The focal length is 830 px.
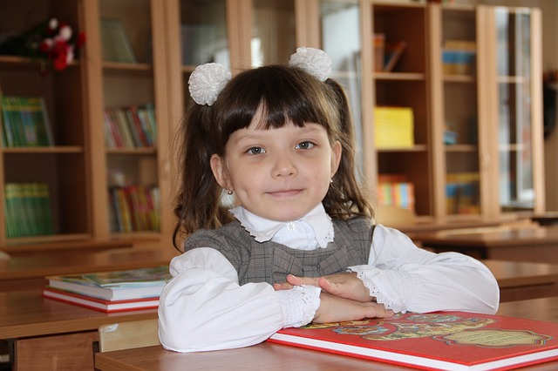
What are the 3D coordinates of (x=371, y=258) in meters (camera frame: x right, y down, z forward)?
(0.17, 0.13, 1.51)

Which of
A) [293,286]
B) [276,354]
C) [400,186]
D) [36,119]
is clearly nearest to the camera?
[276,354]

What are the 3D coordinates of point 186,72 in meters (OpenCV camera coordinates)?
(-0.51, -0.62, 4.54)

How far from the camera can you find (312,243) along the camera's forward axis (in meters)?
1.44

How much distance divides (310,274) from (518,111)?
461 centimetres

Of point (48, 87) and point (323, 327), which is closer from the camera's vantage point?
point (323, 327)

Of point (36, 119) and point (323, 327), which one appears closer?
point (323, 327)

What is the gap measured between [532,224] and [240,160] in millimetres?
4492

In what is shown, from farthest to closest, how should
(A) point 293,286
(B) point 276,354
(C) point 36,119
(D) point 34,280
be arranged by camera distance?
(C) point 36,119 > (D) point 34,280 > (A) point 293,286 > (B) point 276,354

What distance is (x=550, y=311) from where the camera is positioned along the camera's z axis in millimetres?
1303

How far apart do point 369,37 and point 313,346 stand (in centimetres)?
426

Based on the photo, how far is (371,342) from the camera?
0.98m

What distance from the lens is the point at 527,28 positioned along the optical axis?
224 inches

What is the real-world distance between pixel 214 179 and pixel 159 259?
1093 mm

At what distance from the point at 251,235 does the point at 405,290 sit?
0.93 feet

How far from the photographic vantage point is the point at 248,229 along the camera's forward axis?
4.64 feet

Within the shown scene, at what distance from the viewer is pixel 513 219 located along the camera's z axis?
546 centimetres

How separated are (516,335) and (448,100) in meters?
4.61

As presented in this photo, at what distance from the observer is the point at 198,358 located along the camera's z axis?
103 cm

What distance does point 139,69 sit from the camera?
4.47 meters

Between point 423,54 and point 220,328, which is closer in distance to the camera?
point 220,328

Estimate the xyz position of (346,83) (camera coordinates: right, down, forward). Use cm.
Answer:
(41, -63, 507)

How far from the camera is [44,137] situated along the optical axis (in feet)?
14.2
